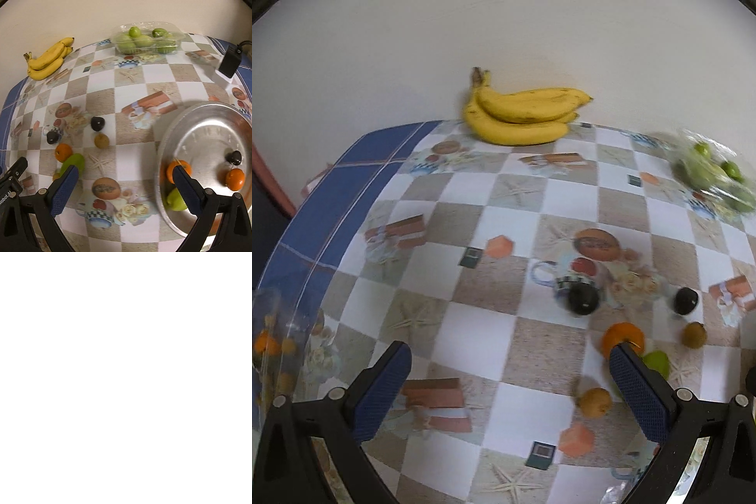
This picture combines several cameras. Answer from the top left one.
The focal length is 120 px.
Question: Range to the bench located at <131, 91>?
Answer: About 0.235 meters

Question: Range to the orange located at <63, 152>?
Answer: About 0.189 meters

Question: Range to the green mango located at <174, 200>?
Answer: About 0.124 meters

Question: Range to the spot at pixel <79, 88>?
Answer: About 0.268 meters

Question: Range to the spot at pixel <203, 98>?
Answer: About 0.203 meters

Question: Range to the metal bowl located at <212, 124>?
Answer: About 0.178 meters

